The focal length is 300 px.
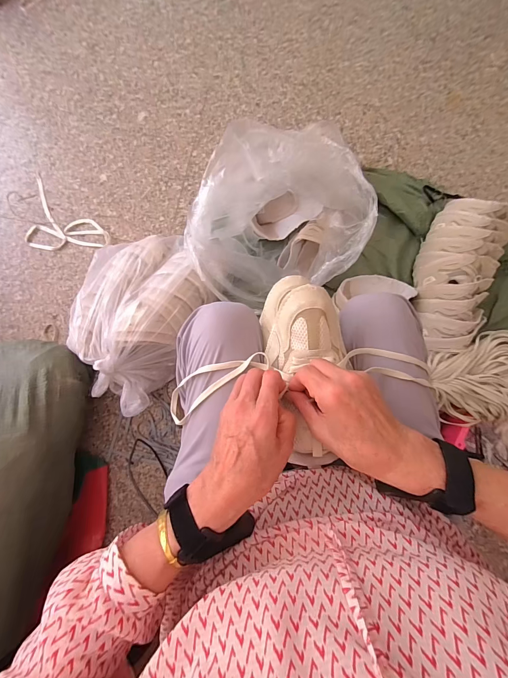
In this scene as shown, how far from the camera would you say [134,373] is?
70.0cm

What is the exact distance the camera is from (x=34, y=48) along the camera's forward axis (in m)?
0.985

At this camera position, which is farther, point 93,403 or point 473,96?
point 473,96

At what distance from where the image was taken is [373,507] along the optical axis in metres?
0.328

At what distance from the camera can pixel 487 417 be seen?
68.5cm

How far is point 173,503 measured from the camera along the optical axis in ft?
0.945

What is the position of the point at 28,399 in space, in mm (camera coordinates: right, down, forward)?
(-446, 119, 599)

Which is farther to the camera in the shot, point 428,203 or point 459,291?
point 428,203

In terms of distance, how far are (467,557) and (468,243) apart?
0.660 metres

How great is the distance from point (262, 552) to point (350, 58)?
126.4 cm

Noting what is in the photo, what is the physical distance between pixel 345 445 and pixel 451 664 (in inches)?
5.64

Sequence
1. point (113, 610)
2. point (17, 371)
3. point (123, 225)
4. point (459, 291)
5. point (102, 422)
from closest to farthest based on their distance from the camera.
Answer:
point (113, 610) → point (17, 371) → point (459, 291) → point (102, 422) → point (123, 225)

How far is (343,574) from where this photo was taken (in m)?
0.238

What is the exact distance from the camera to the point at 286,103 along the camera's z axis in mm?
920

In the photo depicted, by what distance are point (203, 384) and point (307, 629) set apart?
0.252 meters

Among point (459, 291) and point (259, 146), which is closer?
point (259, 146)

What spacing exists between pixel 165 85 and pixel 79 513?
1.234 m

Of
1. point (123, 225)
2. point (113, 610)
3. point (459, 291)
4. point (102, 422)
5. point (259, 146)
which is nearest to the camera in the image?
point (113, 610)

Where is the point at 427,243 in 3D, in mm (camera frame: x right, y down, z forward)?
(448, -246, 781)

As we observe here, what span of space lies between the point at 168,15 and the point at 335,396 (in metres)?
1.341

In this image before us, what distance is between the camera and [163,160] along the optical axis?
2.987ft

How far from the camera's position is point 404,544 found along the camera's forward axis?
278 mm

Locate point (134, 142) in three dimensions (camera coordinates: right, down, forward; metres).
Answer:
(-0.364, -0.598, 0.923)
